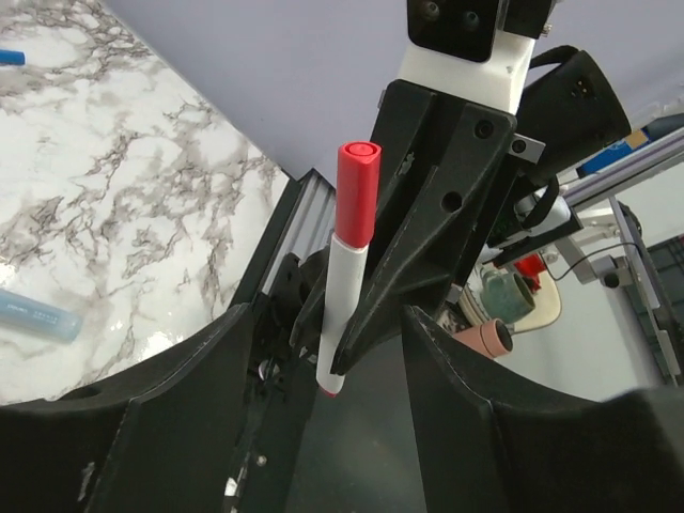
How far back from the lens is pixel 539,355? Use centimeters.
247.8
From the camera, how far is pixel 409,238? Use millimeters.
168
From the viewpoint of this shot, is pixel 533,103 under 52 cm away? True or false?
true
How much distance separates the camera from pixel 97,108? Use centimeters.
49.2
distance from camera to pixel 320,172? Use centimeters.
76.8
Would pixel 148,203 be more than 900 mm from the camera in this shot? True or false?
false
